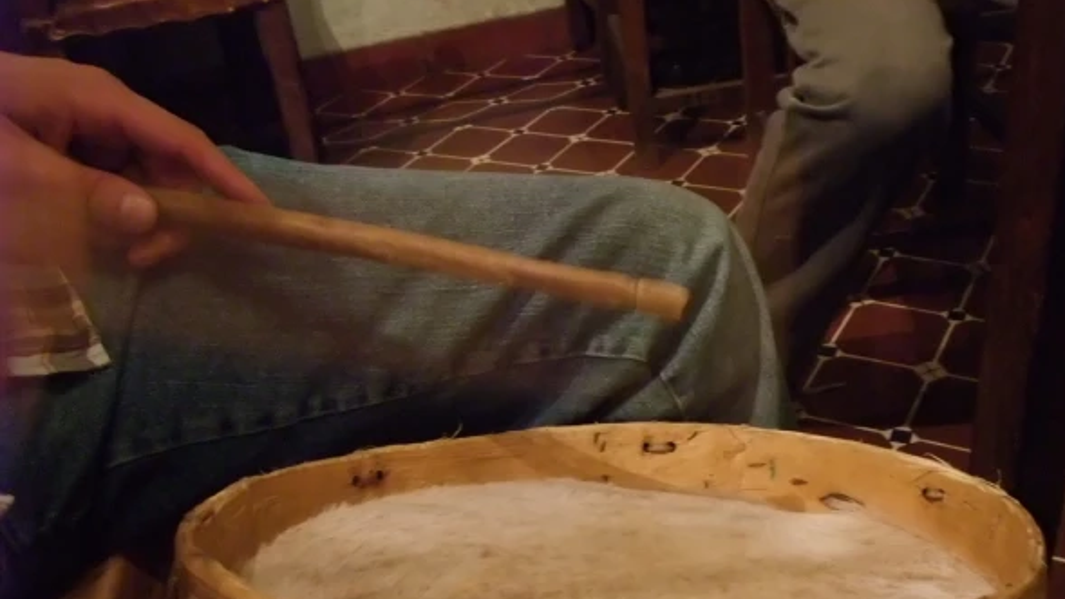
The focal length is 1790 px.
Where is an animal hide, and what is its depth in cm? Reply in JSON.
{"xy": [608, 567], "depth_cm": 77.7}
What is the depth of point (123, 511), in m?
0.869
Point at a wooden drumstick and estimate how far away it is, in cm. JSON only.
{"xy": [418, 254], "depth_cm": 81.5}
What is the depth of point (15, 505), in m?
0.818
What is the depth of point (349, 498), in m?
0.869
